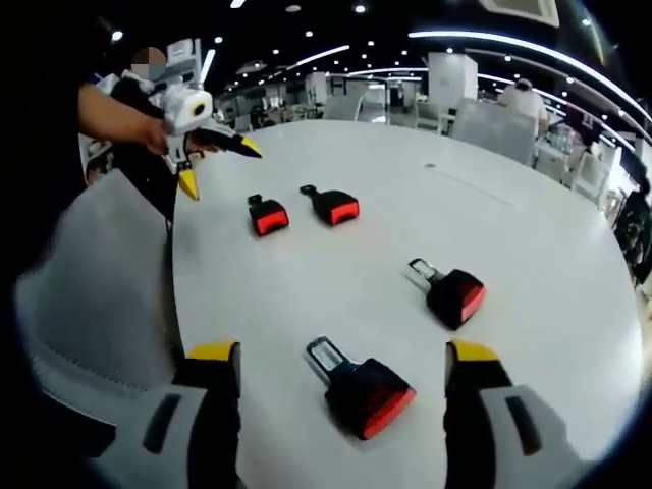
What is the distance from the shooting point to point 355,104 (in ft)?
4.358

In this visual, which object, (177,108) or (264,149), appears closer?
(177,108)

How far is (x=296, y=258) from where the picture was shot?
0.847 ft

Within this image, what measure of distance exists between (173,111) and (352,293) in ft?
1.161

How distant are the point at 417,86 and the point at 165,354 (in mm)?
6282

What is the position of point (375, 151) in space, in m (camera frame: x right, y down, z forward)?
(0.132, -0.308, 0.617)

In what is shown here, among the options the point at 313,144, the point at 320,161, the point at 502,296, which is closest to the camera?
the point at 502,296

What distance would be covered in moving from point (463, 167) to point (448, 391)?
0.621 m

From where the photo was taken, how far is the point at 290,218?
330 millimetres

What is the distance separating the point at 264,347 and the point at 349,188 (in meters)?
0.322

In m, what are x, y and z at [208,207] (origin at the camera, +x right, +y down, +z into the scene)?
(-0.270, -0.091, 0.404)

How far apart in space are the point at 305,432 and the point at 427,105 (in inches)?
135.63

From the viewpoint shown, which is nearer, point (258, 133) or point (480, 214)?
point (480, 214)

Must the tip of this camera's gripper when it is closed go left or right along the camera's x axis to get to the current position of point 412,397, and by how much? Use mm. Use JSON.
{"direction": "right", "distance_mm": 48}

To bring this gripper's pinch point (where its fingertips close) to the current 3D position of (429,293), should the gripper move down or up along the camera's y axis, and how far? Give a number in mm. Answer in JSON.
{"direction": "up", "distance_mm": 20}

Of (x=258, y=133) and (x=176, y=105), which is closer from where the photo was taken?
(x=176, y=105)

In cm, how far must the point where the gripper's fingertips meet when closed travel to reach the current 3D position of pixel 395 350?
6.4

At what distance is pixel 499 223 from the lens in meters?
0.291

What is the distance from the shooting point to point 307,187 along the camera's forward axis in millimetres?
405

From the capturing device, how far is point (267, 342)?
0.571ft

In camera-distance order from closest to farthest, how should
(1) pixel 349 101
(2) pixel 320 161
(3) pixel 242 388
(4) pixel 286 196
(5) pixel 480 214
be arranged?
(3) pixel 242 388, (5) pixel 480 214, (4) pixel 286 196, (2) pixel 320 161, (1) pixel 349 101

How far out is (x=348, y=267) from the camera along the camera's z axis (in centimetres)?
24.1

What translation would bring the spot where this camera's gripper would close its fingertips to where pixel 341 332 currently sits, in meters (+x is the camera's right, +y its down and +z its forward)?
(0.004, 0.011, 0.054)

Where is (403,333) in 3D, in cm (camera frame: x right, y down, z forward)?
(6.3, 7.4, 17.3)

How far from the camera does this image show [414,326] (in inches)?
6.97

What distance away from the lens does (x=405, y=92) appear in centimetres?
438.0

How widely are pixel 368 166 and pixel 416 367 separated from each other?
465 mm
